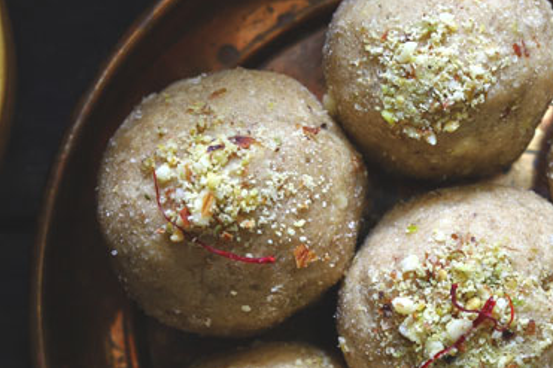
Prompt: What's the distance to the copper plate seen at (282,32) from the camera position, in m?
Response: 0.380 metres

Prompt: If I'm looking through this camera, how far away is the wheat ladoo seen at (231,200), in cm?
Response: 33.8 centimetres

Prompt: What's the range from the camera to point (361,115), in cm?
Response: 35.3 centimetres

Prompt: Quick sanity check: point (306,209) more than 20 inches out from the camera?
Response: No

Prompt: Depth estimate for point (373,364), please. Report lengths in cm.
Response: 34.9 centimetres

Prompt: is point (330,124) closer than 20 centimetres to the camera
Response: No

